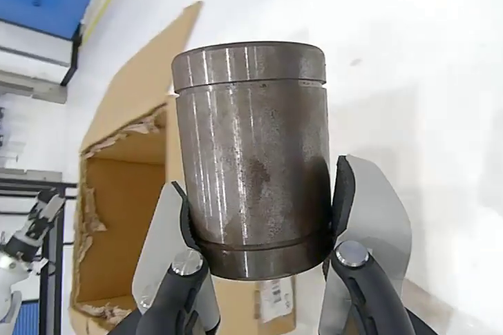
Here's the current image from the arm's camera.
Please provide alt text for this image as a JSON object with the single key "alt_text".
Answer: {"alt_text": "A robotic gripper holding a grooved metal cylinder near an open cardboard box."}
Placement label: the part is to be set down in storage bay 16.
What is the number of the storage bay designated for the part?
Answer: Storage bay 16.
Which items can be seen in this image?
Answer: The image shows a metal cylinder, a two-fingered gripper, an open cardboard box, and part of a robotic device in the background.
How wide do my fingers need to spread to hold the metal cylinder at (x=249, y=144), in inches? Number only.
Answer: 1.9
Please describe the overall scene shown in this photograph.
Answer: A two-fingered gripper holds a dark, worn metal cylinder with grooves near its ends above a pale surface. An open cardboard box lies behind it, and part of another robotic device appears at the left edge. A blue surface is also visible in the upper left corner.
What is the length of the metal cylinder at (x=249, y=144) at its widest or tallest, whichever is longer, in inches? Number only.
Answer: 2.8
